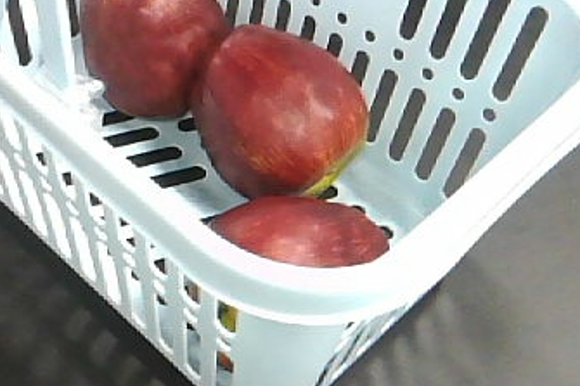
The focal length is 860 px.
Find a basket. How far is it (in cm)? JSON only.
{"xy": [490, 35], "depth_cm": 35.5}
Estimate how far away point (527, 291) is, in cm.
40.1
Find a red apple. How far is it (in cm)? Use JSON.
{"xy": [279, 109], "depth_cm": 37.1}
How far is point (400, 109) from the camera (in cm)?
39.9
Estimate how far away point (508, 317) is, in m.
0.393
